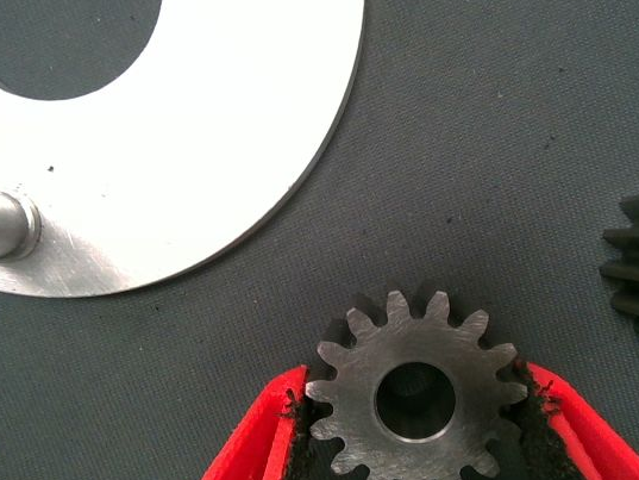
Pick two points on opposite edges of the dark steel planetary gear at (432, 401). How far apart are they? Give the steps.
Real span ≈ 3.5 cm
Edges: (336, 375), (515, 425)
Span in pixels = √((515 - 336)² + (425 - 375)²) = 186 px
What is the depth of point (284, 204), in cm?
10.4
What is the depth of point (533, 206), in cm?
10.5
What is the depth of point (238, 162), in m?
0.098
